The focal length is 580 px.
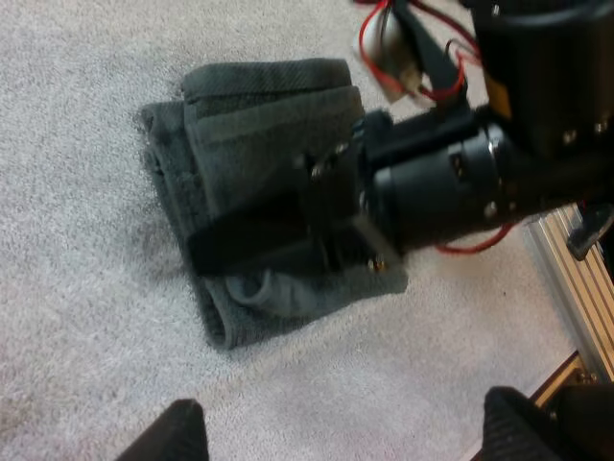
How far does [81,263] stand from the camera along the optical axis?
255 millimetres

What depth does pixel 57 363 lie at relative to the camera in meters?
0.239

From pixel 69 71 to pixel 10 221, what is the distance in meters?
0.079

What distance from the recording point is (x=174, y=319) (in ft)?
0.904

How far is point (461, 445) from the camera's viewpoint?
369 millimetres

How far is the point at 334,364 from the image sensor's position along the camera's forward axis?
0.330m

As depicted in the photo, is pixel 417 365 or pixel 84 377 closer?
pixel 84 377

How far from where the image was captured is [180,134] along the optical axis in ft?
0.932

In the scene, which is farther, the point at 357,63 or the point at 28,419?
the point at 357,63

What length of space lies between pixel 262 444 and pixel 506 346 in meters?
0.215

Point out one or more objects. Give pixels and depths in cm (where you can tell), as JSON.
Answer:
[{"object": "folded towel", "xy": [258, 126]}, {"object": "rail", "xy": [568, 258], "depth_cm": 47.4}]

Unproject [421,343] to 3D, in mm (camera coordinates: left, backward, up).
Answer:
(-66, -377, -66)

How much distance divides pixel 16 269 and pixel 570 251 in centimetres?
40.3

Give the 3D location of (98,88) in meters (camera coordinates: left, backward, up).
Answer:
(0.105, -0.281, 0.072)

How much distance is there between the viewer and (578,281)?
0.472m

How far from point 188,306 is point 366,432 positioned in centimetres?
12.6

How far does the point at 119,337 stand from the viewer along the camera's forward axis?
257 millimetres
